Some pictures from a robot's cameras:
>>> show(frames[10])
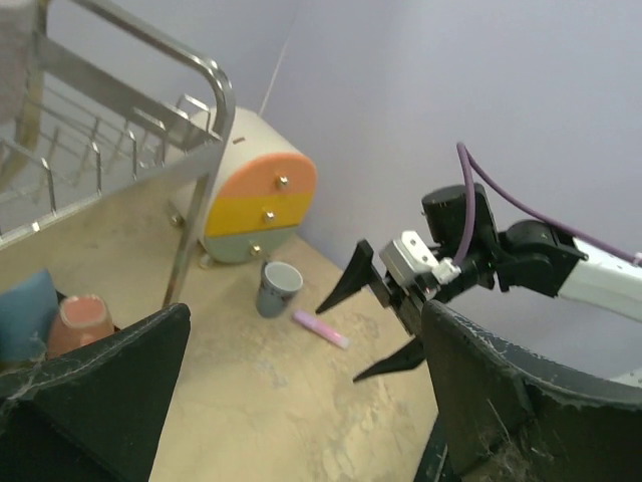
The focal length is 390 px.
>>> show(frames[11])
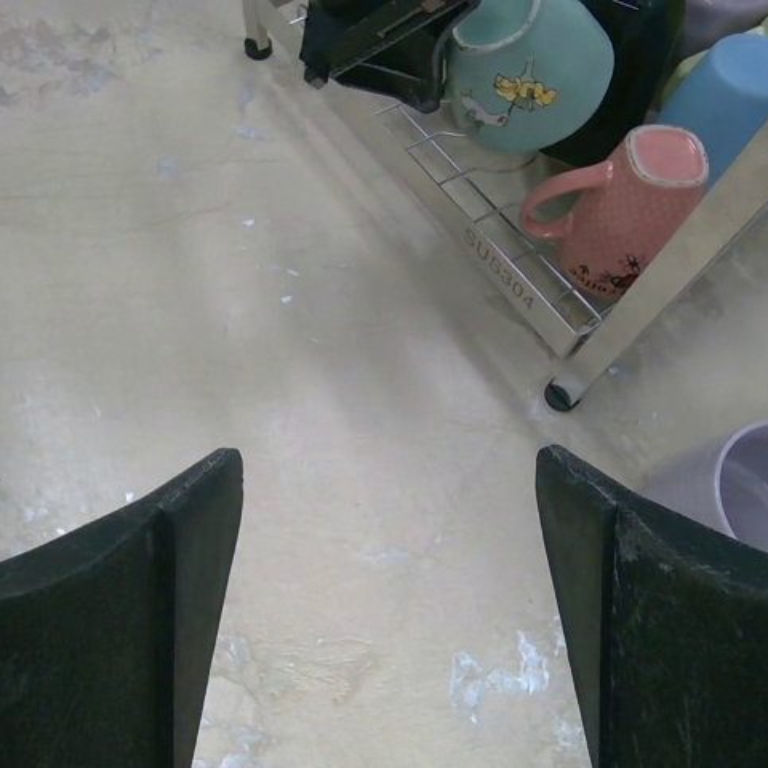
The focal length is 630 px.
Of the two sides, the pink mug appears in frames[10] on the left.
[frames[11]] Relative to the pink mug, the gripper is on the left.
